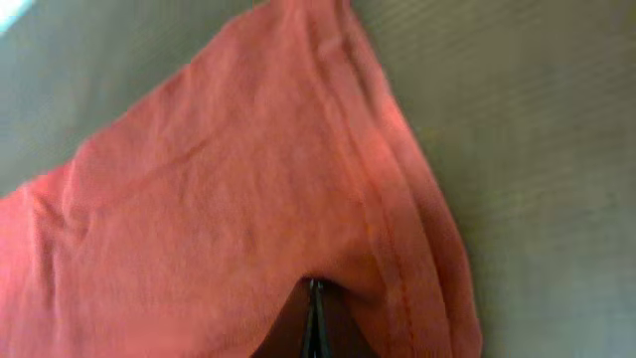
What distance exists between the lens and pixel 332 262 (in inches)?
3.81

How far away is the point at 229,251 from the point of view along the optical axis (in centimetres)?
11.3

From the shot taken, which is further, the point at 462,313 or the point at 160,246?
the point at 160,246

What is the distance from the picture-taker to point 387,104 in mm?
97

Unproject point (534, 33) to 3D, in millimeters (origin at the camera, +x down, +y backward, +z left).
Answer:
(-37, -82, -57)

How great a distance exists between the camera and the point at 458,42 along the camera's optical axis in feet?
0.295

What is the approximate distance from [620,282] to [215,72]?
136mm

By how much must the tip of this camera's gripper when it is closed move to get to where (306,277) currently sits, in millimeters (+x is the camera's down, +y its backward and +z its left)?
(-5, -3, 2)

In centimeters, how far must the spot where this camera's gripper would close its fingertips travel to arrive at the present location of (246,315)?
2.8

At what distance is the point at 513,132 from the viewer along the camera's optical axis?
0.082m

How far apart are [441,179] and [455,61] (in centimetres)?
3.3

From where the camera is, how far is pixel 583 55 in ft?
0.254

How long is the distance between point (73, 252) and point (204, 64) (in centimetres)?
10.8

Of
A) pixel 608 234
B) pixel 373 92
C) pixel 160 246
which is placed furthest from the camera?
pixel 160 246

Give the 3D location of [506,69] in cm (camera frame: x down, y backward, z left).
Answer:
(-2.9, -8.4, -5.0)

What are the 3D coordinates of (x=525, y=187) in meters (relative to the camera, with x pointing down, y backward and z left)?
(0.002, -0.080, -0.053)

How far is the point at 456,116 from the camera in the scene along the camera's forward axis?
0.088 metres

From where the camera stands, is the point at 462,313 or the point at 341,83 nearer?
the point at 462,313

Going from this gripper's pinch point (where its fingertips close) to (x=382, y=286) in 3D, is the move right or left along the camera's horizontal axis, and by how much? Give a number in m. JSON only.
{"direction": "right", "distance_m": 0.019}

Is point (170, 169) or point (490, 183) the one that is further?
point (170, 169)

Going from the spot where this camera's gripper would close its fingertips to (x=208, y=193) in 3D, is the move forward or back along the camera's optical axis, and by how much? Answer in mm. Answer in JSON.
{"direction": "forward", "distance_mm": 25}

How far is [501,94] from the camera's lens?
84 millimetres

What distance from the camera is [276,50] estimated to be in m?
0.115

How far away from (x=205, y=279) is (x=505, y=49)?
0.119m

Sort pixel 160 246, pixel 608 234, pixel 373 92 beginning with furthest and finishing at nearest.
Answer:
pixel 160 246 > pixel 373 92 > pixel 608 234

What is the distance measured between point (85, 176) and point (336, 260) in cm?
12.8

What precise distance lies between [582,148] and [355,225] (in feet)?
0.195
